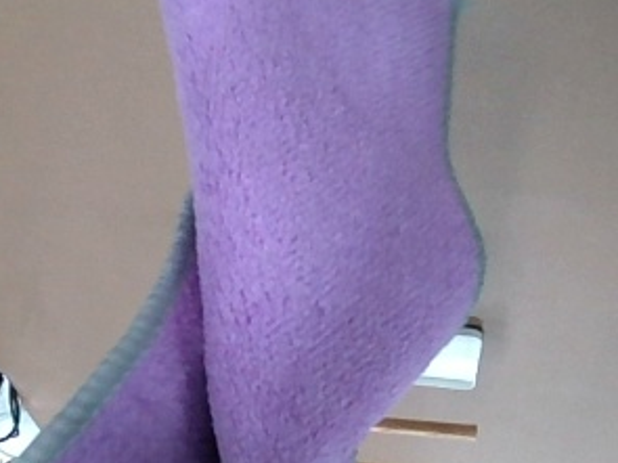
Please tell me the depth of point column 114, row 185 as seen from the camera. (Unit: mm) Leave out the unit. 660
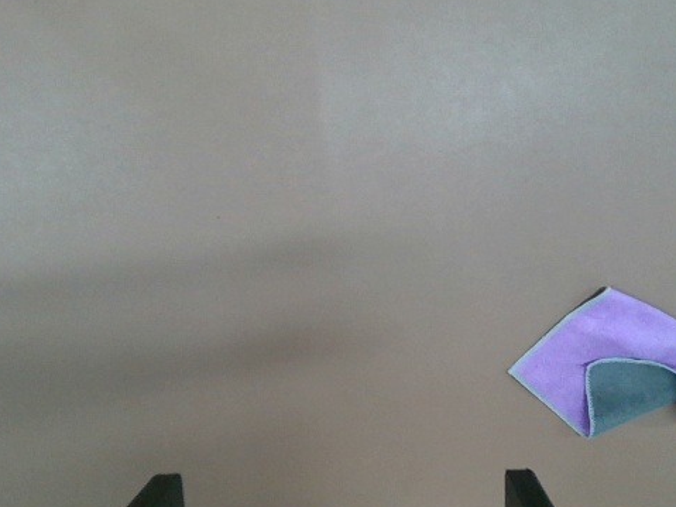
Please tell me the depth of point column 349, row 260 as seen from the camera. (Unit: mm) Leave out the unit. 627
